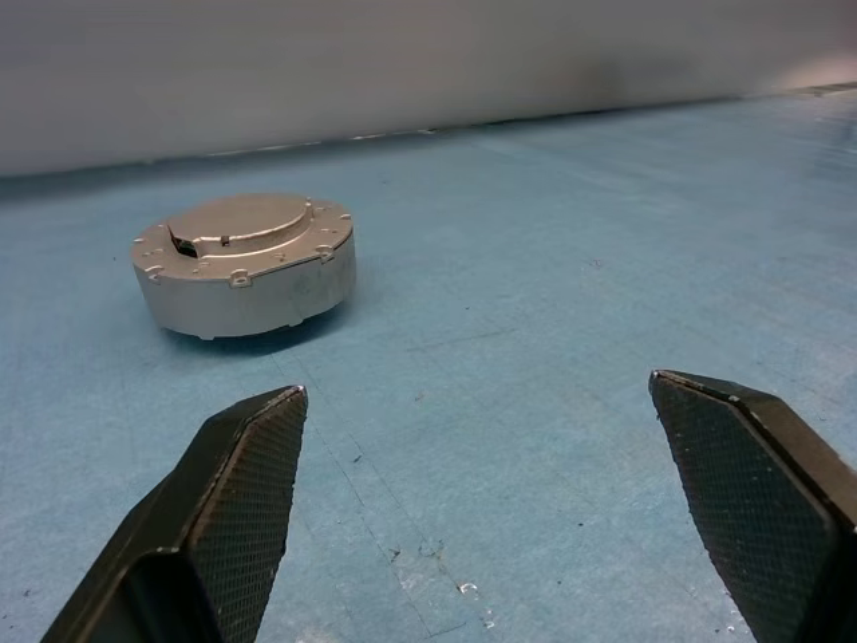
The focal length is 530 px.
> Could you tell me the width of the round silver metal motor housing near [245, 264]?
about 89mm
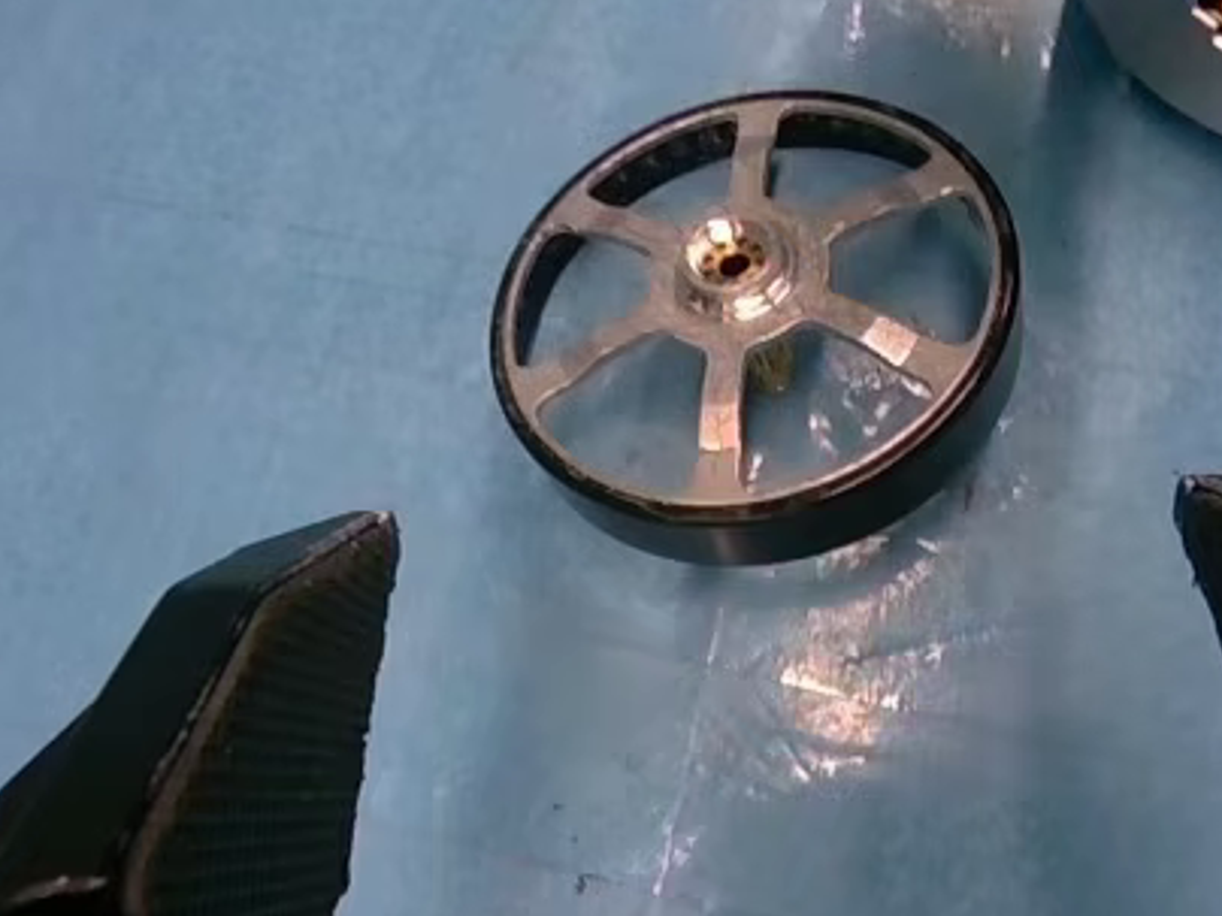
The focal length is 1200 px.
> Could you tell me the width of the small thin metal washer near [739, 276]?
about 80mm
